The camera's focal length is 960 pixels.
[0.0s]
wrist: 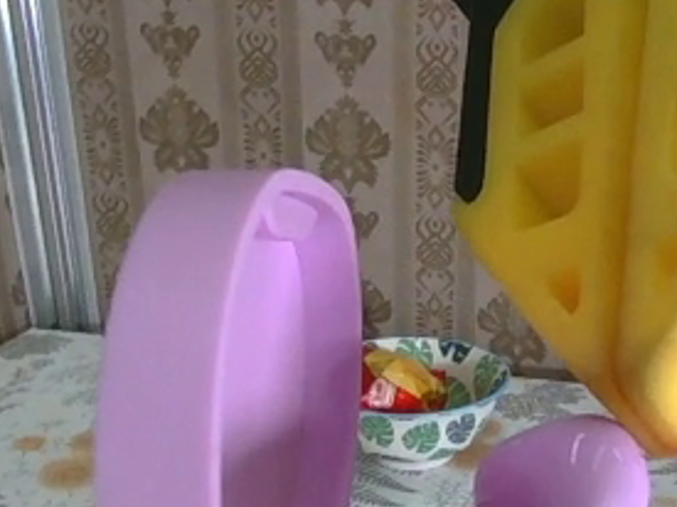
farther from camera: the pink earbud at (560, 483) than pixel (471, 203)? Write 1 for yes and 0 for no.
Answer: 0
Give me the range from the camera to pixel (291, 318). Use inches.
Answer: 3.9 inches.
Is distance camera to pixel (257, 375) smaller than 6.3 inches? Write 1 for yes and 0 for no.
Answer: 1
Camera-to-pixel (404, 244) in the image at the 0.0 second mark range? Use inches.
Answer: 30.9 inches.
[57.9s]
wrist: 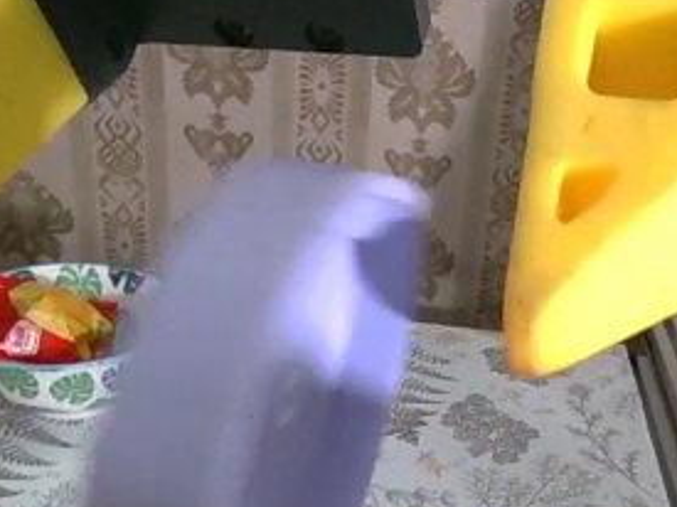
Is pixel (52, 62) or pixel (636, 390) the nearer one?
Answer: Pixel (52, 62).
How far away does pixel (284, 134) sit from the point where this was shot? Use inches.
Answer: 27.9 inches.
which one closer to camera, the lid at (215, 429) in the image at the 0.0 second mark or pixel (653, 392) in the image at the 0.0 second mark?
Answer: The lid at (215, 429) in the image at the 0.0 second mark.
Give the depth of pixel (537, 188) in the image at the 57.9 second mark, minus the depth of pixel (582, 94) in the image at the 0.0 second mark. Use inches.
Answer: -1.0 inches.
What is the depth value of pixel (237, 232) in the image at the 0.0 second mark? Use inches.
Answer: 2.6 inches.
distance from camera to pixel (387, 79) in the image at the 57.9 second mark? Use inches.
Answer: 26.9 inches.
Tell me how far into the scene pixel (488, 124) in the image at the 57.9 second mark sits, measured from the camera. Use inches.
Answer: 26.9 inches.
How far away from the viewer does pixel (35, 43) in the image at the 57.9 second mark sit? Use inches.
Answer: 6.1 inches.
